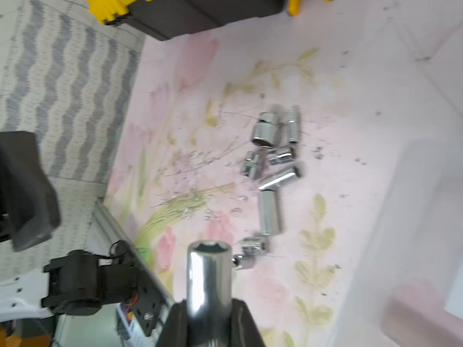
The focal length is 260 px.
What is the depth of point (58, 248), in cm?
70.5
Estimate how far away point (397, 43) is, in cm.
23.8
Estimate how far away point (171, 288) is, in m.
0.428
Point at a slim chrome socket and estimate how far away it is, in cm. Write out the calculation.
Position in the image: (288, 175)
Endpoints: (258, 188), (298, 171)
Span in pixels = sqrt((298 - 258)^2 + (188 - 171)^2) = 43 px
Real span ≈ 5.0 cm
Depth = focal length * real span / span in pixels = 260 * 5.0 / 43 = 30.2 cm
